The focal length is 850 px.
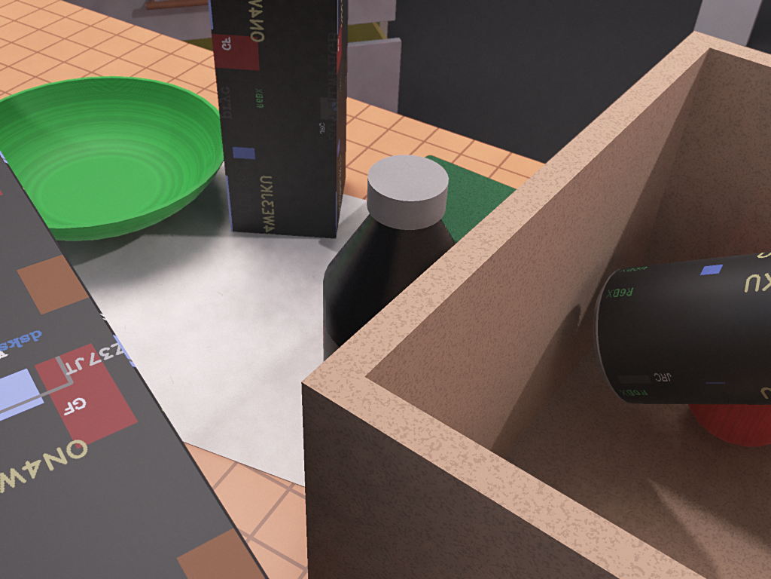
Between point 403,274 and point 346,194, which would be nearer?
point 403,274

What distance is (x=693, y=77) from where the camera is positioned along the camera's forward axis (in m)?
0.412

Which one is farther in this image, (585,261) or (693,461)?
(693,461)

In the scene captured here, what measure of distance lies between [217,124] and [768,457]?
15.88 inches

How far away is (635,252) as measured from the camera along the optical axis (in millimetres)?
480

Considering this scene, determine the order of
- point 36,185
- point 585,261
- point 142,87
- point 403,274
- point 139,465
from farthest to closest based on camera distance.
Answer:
point 142,87
point 36,185
point 585,261
point 403,274
point 139,465

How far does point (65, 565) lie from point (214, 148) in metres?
0.459

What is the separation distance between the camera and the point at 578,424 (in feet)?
1.480

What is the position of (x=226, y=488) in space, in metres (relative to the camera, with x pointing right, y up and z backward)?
(-0.078, -0.097, -0.416)

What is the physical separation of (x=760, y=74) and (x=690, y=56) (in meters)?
0.034

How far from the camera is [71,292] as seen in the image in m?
0.210

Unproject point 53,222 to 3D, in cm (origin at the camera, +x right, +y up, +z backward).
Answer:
(-21.6, 4.4, -55.6)

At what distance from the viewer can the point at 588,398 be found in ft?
1.525

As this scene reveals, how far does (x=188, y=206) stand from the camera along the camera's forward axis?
0.582m

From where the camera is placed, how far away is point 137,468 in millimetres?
173

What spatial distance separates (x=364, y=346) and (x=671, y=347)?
0.173 m

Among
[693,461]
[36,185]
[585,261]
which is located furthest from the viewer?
[36,185]

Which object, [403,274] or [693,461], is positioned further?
[693,461]

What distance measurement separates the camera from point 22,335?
199mm

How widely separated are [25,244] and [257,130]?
299 mm

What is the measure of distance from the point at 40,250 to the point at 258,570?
0.365 ft

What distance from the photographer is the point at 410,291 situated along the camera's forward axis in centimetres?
27.4

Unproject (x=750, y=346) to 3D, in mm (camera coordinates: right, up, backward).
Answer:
(148, -23, -346)
